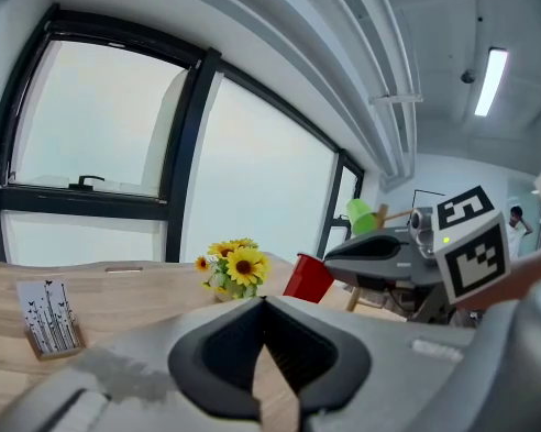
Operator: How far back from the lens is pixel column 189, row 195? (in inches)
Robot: about 33.4 inches
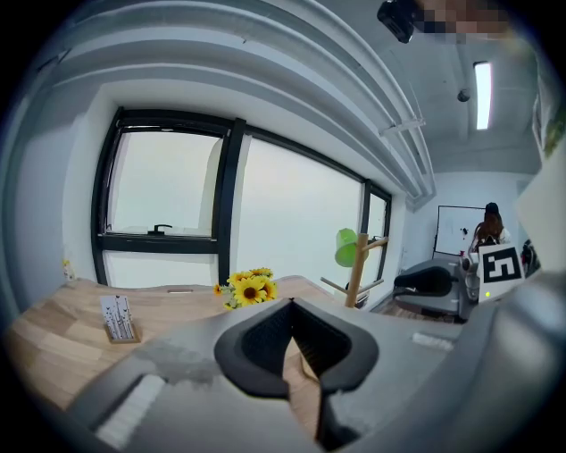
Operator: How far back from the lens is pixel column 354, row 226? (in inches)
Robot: about 63.4 inches
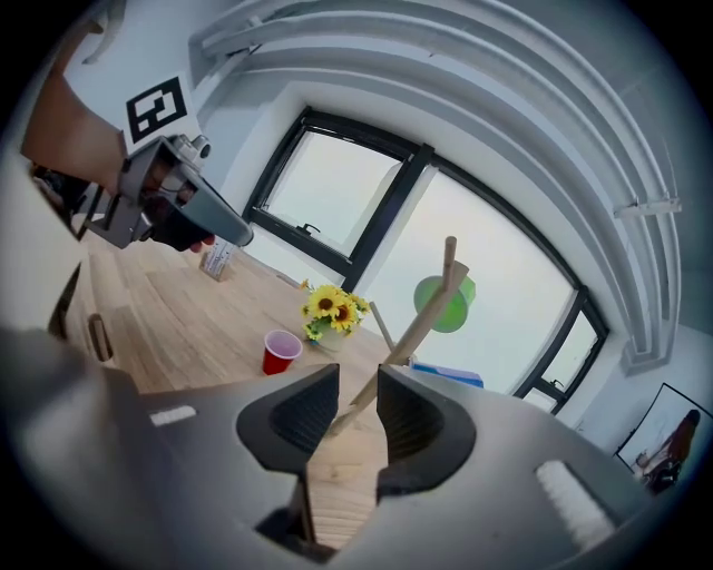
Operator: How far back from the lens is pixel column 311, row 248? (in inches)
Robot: about 40.7 inches
